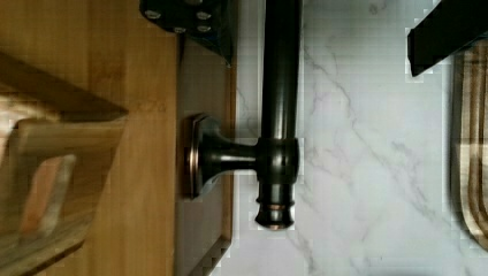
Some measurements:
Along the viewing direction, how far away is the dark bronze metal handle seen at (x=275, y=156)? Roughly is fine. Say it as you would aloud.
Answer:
Two hundred seven millimetres
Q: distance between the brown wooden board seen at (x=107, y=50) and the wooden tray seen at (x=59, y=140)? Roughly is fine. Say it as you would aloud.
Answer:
Fifty-nine millimetres
